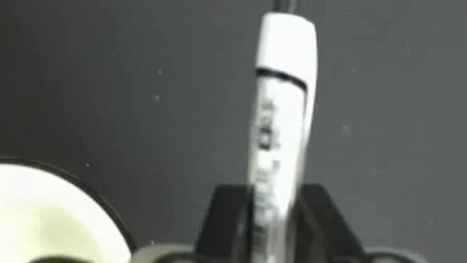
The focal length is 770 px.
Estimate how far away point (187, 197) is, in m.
0.35
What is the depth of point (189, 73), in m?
0.36
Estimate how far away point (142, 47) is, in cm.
36.2
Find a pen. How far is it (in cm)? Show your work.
Pixel: (277, 148)
Edges: (250, 155), (305, 160)
Apparent size = sqrt((305 - 250)^2 + (160 - 155)^2) = 55 px
Actual size ≈ 1.2 cm
Distance = focal length * actual size / apparent size = 770 * 1.2 / 55 = 16.8 cm
